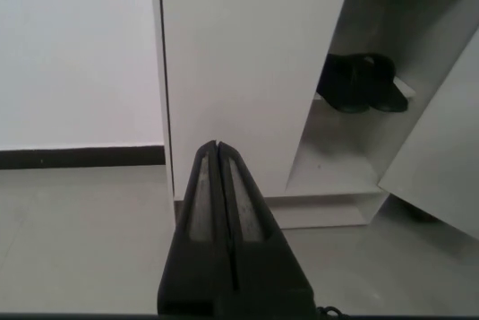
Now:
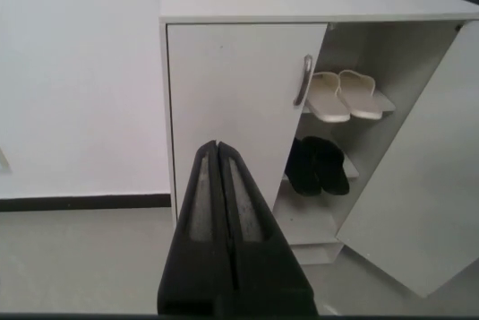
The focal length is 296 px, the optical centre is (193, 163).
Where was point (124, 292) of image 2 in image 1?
[104, 261]
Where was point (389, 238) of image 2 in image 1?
[461, 175]
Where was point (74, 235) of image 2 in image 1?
[46, 196]
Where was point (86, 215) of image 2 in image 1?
[62, 174]
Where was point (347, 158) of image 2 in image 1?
[398, 76]
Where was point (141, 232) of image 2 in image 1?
[128, 192]
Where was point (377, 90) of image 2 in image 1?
out of view
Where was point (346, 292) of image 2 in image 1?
[390, 260]
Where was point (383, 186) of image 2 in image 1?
[460, 94]
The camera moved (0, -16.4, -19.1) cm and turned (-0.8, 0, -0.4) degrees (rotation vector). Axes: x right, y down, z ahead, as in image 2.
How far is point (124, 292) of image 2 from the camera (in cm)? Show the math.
Match in image 1: (104, 261)
Lens distortion: small
Without the rotation = (104, 261) rotated by (0.8, 0, 0.4) degrees = (104, 256)
Disparity in y = 256 - 292 = -36 px
Pixels from centre = 256 - 163 = 93 px
Depth = (focal length · move down - pixels from centre · move ahead) / disparity = (296 · (-16.4) - 93 · (-19.1)) / (-36) = (-4854.4 - (-1776.3)) / (-36) = -3078.1 / (-36) = 85.5 cm
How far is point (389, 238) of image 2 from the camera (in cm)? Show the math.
Match in image 1: (461, 175)
Lens distortion: small
Without the rotation = (461, 175) rotated by (0.8, 0, 0.4) degrees = (461, 173)
Disparity in x = 461 - 389 = 72 px
Pixels from centre = 461 - 193 = 268 px
Depth = (focal length · move right - pixels from centre · move ahead) / disparity = (296 · 0 - 268 · (-19.1)) / 72 = (0 - (-5118.8)) / 72 = 5118.8 / 72 = 71.1 cm
